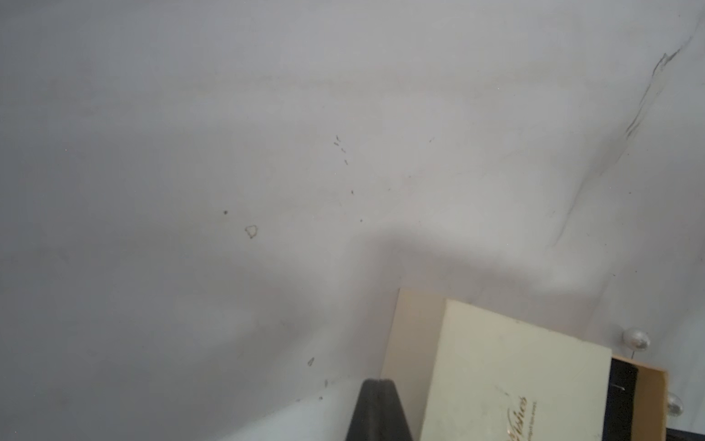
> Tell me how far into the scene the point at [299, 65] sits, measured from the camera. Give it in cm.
Depth: 13.0 cm.
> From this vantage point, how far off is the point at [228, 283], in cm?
11.4 cm or so.
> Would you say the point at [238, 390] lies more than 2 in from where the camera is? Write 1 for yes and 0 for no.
1
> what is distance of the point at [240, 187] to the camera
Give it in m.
0.118 m.
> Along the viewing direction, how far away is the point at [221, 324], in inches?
It's 4.4 in away.
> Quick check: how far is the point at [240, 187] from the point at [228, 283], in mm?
Looks like 33 mm.
